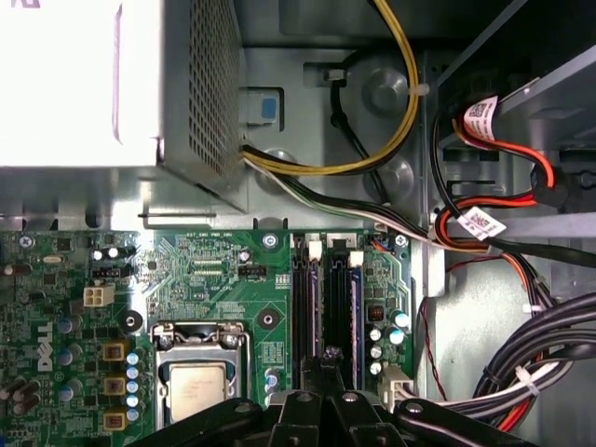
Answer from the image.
<question>Say how far point (581, 376) is from the silver processor @ (196, 386). I need it in cm.</question>
<answer>23.5 cm</answer>
<question>What's the distance between point (88, 57) and point (198, 136)? I need it in cm.</question>
<answer>3.3 cm</answer>
<question>What distance is there between point (571, 343) and point (528, 418)? I need it in cm.</question>
<answer>11.3 cm</answer>
<question>camera to the silver processor @ (196, 386) distance pls
I need it in cm.</question>
<answer>19.6 cm</answer>
<question>From the camera, how far is point (459, 31)? I need it in cm.</question>
<answer>19.5 cm</answer>
